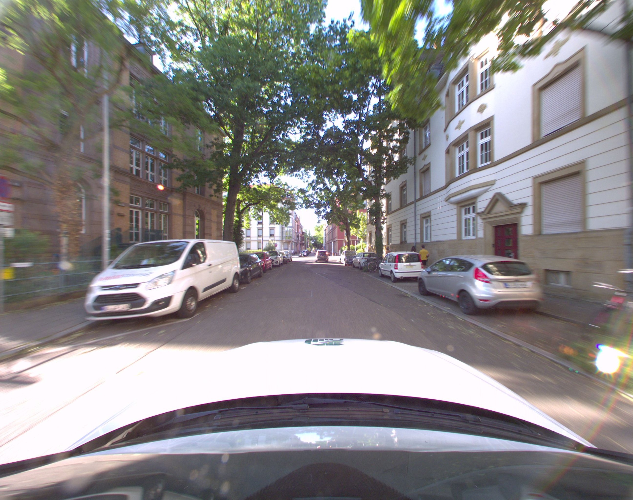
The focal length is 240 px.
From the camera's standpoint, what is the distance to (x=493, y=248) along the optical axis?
33.4ft

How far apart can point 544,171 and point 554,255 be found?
8.90ft

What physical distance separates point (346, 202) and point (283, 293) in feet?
76.6

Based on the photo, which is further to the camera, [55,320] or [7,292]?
[7,292]

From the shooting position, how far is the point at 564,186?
7.33 m

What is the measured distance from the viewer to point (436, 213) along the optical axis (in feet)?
47.7

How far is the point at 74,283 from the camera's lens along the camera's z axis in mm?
8524

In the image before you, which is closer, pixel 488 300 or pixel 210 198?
pixel 488 300

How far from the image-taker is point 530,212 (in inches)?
326

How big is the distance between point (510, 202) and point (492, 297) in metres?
5.53

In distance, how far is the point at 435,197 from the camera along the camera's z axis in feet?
48.0

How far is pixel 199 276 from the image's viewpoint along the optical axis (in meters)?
6.26

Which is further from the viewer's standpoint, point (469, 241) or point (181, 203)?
point (181, 203)

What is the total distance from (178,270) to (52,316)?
3097 mm

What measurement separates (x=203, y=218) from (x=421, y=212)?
68.3ft

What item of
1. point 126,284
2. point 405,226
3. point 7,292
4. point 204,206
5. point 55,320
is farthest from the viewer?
point 204,206

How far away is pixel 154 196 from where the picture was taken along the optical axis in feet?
61.5

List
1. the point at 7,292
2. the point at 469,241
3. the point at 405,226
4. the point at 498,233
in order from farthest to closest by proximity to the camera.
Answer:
1. the point at 405,226
2. the point at 469,241
3. the point at 498,233
4. the point at 7,292

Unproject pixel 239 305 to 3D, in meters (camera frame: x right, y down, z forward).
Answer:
(-2.33, 1.61, 6.79)

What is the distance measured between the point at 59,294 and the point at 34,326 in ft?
8.38

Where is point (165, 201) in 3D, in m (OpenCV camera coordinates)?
(-13.03, -3.90, 19.91)

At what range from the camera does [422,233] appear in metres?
16.6

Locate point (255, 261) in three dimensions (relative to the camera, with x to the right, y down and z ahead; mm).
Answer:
(-3611, 690, 13048)
